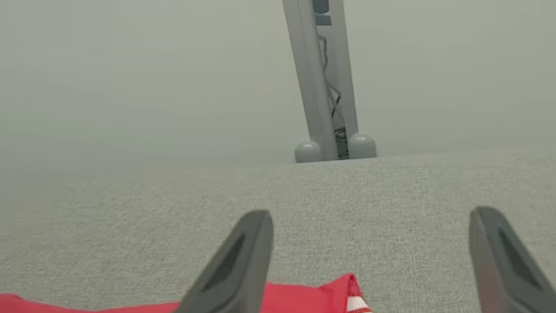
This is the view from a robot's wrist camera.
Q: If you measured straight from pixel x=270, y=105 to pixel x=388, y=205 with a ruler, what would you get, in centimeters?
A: ~39.2 centimeters
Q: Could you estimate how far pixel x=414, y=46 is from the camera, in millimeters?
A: ~619 millimeters
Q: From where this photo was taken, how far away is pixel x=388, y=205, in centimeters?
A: ~32.4 centimeters
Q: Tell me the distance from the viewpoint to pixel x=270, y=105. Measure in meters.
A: ~0.693 meters
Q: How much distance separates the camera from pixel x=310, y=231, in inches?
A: ~12.3 inches
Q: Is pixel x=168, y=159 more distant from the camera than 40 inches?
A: no
